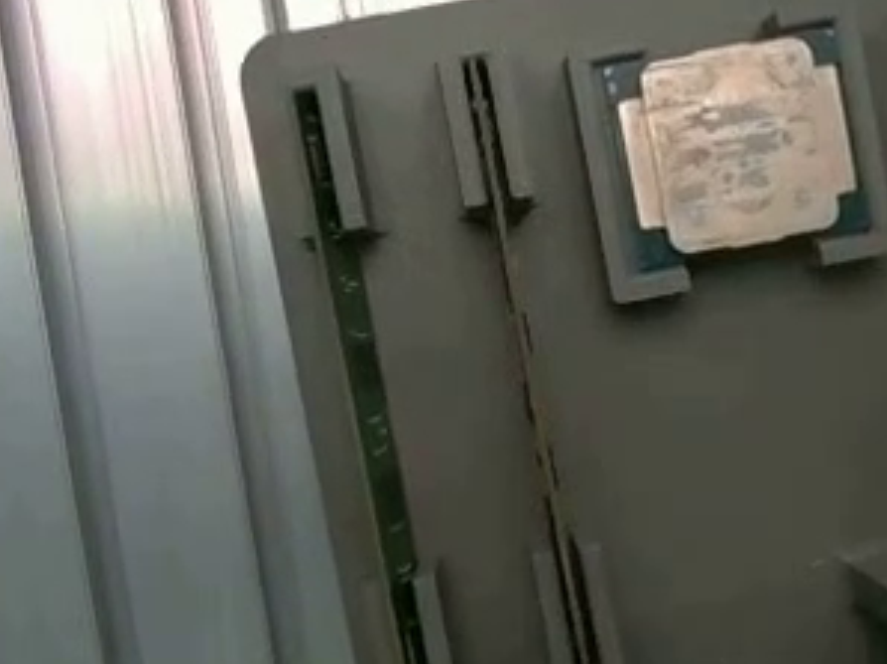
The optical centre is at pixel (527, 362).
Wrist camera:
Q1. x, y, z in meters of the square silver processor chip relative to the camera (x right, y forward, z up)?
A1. (0.046, 0.256, 0.047)

